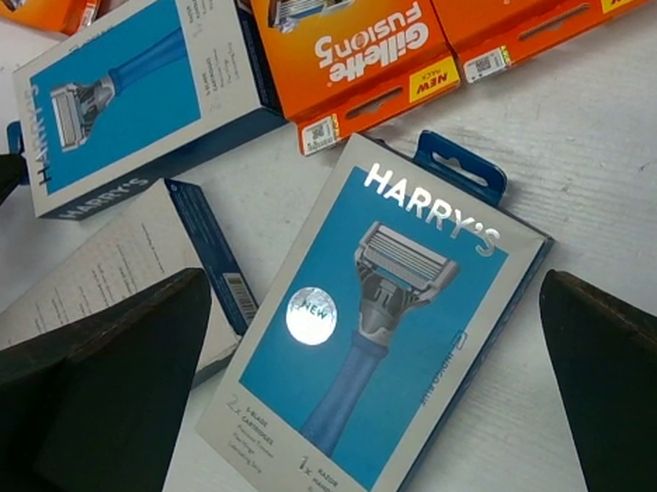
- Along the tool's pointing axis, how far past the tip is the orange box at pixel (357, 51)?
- 17.5 centimetres along the approach axis.
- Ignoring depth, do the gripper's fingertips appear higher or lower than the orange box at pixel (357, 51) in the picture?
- The gripper's fingertips are lower in the picture.
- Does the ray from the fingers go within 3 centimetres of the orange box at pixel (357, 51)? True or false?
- False.
